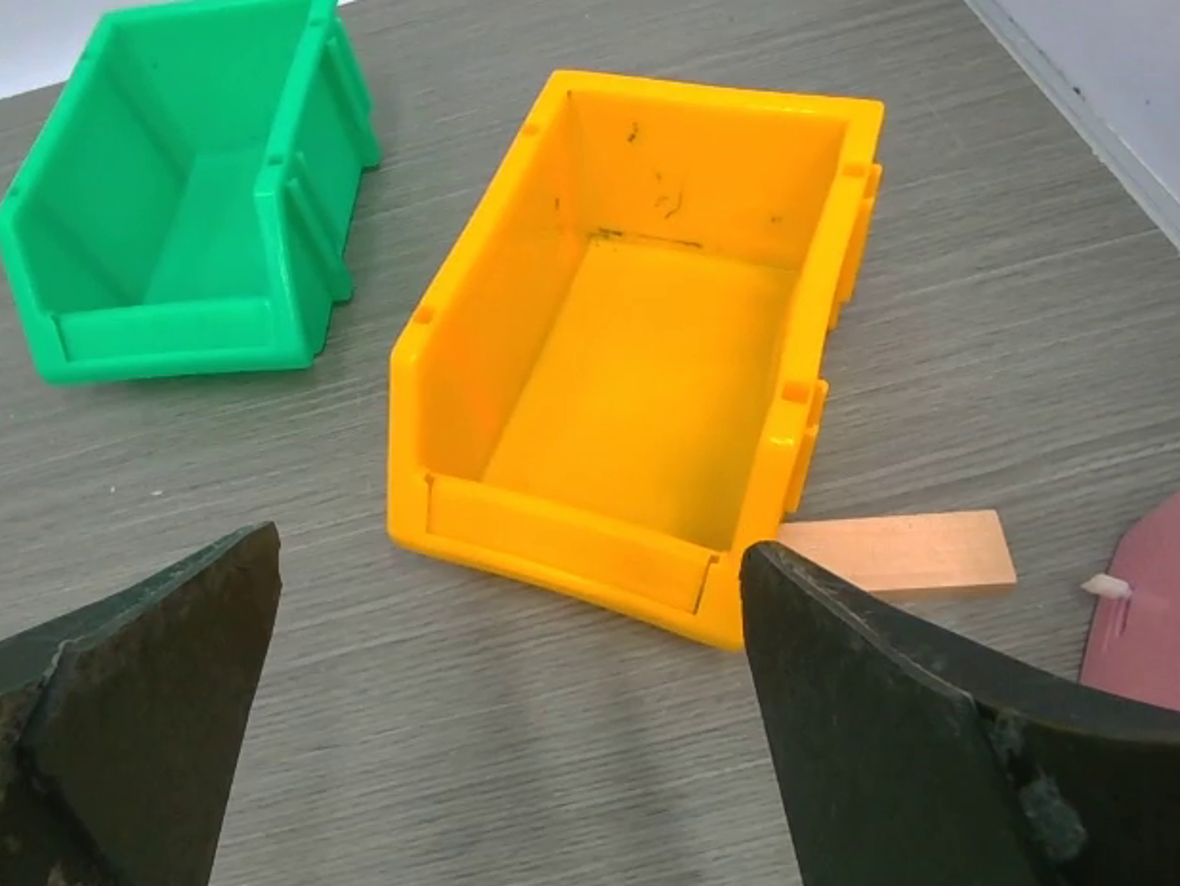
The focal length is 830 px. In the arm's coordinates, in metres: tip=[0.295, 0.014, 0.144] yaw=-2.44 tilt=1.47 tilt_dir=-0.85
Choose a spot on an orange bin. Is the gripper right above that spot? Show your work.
Orange bin: pixel (644, 344)
Going straight down, the gripper lands at: (596, 743)
Gap right in the picture ~ 0.028 m
Gap up in the picture ~ 0.153 m
Picture right, in the arm's axes = (cos(yaw), sin(yaw)) = (cos(-2.44), sin(-2.44)) = (-0.764, -0.645)
Picture up, in the arm's axes = (-sin(yaw), cos(yaw)) = (0.645, -0.764)
Move = gap right * picture right + gap up * picture up = 0.028 * (-0.764, -0.645) + 0.153 * (0.645, -0.764) = (0.077, -0.135) m
New position = tip + move = (0.295, 0.014) + (0.077, -0.135) = (0.372, -0.121) m
Distance to move = sqrt(0.077**2 + (-0.135)**2) = 0.155 m
Lined up (within 0.02 m)? 0.155 >= 0.02, so no
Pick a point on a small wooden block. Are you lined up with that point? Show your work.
Small wooden block: pixel (904, 550)
Going straight down, the gripper lands at: (596, 743)
Gap right in the picture ~ 0.102 m
Gap up in the picture ~ 0.051 m
Picture right, in the arm's axes = (cos(yaw), sin(yaw)) = (cos(-2.44), sin(-2.44)) = (-0.764, -0.645)
Picture up, in the arm's axes = (-sin(yaw), cos(yaw)) = (0.645, -0.764)
Move = gap right * picture right + gap up * picture up = 0.102 * (-0.764, -0.645) + 0.051 * (0.645, -0.764) = (-0.045, -0.105) m
New position = tip + move = (0.295, 0.014) + (-0.045, -0.105) = (0.250, -0.091) m
Distance to move = sqrt((-0.045)**2 + (-0.105)**2) = 0.114 m
Lined up (within 0.02 m)? 0.114 >= 0.02, so no
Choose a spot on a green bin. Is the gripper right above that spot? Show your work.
Green bin: pixel (186, 210)
Going straight down, the gripper lands at: (596, 743)
Gap right in the picture ~ -0.195 m
Gap up in the picture ~ 0.271 m
Picture right, in the arm's axes = (cos(yaw), sin(yaw)) = (cos(-2.44), sin(-2.44)) = (-0.764, -0.645)
Picture up, in the arm's axes = (-sin(yaw), cos(yaw)) = (0.645, -0.764)
Move = gap right * picture right + gap up * picture up = -0.195 * (-0.764, -0.645) + 0.271 * (0.645, -0.764) = (0.324, -0.081) m
New position = tip + move = (0.295, 0.014) + (0.324, -0.081) = (0.619, -0.067) m
Distance to move = sqrt(0.324**2 + (-0.081)**2) = 0.334 m
Lined up (within 0.02 m)? 0.334 >= 0.02, so no
